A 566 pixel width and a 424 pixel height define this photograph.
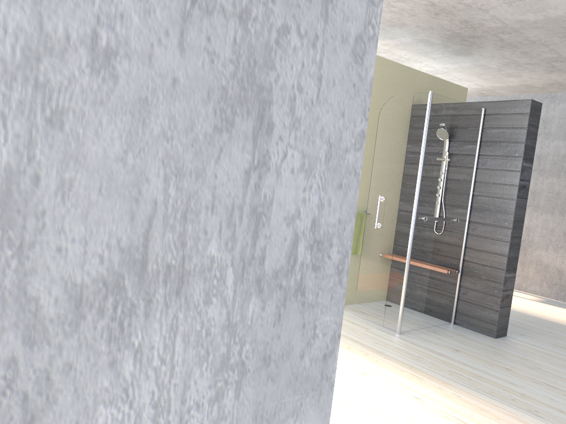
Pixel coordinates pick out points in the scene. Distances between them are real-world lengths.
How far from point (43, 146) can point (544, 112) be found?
7.65 meters

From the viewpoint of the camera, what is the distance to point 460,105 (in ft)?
14.2

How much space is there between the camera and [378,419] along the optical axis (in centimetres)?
265

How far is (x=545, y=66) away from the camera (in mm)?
5428

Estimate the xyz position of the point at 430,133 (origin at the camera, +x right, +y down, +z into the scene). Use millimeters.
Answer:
(1235, -656, 4109)

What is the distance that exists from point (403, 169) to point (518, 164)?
3.40ft

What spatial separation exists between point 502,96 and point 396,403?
580 cm

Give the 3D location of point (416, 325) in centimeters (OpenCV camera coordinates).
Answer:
(118, 101, 435)

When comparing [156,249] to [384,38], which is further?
[384,38]

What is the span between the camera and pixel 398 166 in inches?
168

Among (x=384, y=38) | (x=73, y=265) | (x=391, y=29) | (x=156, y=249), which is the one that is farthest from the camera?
(x=384, y=38)

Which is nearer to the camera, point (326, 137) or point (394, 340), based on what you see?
point (326, 137)

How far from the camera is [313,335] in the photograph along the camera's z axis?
0.28 meters

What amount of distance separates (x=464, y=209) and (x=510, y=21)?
1.67 meters

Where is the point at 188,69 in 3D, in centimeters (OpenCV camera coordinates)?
(-4, -6, 21)

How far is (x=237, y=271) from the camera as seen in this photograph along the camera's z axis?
0.24 m

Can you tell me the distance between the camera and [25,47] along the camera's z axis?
0.17 metres

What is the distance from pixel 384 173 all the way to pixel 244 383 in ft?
14.0

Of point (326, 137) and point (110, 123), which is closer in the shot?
point (110, 123)

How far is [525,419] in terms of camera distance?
9.35 ft

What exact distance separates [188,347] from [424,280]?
434cm

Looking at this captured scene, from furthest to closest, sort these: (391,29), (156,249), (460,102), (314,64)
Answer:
1. (391,29)
2. (460,102)
3. (314,64)
4. (156,249)

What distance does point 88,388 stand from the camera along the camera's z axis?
20 cm
